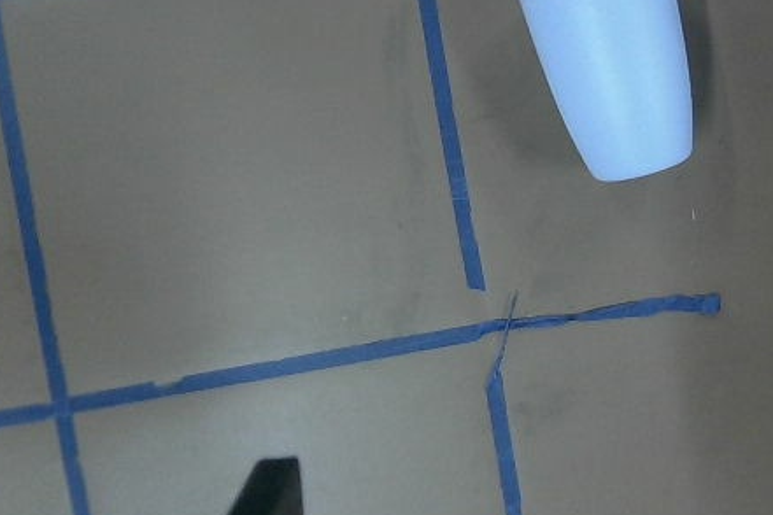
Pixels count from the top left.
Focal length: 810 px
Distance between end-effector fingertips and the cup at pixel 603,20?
27.0 cm.
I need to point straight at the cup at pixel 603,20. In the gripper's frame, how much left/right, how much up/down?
Right 4.3 cm / up 11.0 cm.
